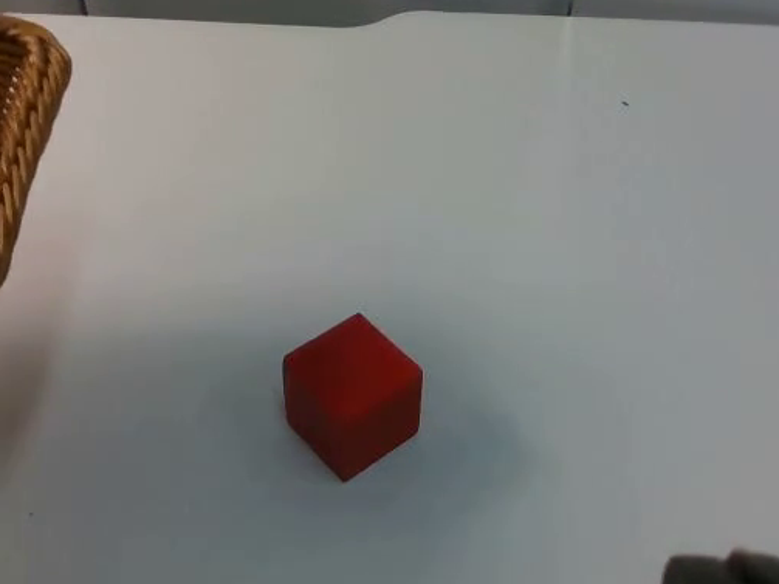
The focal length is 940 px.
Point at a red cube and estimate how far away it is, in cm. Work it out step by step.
Location: (353, 389)
Edges: (314, 337), (391, 448)
Span in the image = √((391 - 314)² + (448 - 337)²) = 135 px
Real span ≈ 6.8 cm
Distance = focal length · real span / span in the image = 940 · 6.8 / 135 = 47.3 cm
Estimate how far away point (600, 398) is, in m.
0.505
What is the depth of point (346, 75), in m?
0.710
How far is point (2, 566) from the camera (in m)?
0.439
